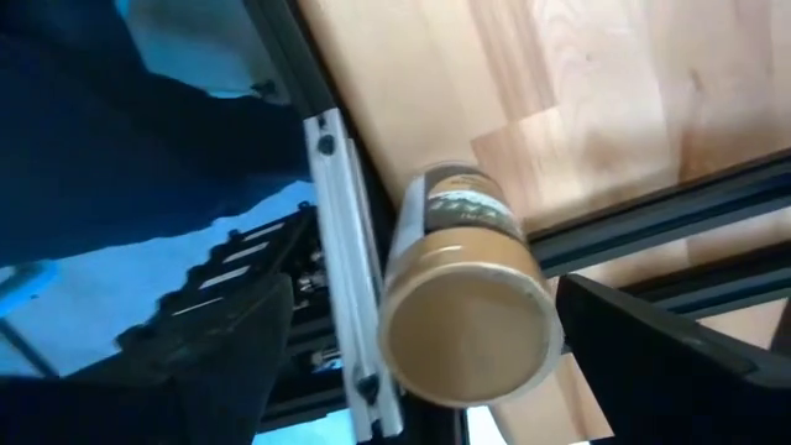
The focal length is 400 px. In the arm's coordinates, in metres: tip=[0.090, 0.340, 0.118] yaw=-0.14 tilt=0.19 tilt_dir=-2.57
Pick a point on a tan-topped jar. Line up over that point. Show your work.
Tan-topped jar: at (464, 314)
Where the gripper would land: (438, 232)
Gap right in the image ≈ 0.011 m
Gap up in the image ≈ -0.020 m
Image right, in the arm's axes = (cos(yaw), sin(yaw)) = (cos(-0.14), sin(-0.14)) = (0.990, -0.140)
Image up, in the arm's axes = (-sin(yaw), cos(yaw)) = (0.140, 0.990)
Move = gap right × image right + gap up × image up = 0.011 × (0.990, -0.140) + (-0.020) × (0.140, 0.990) = (0.008, -0.021) m
Goal = tip + move = (0.090, 0.340) + (0.008, -0.021) = (0.098, 0.319) m
Length of the move = √(0.008² + (-0.021)²) = 0.022 m
Lined up already (within 0.02 m)? 0.022 ≥ 0.02, so no
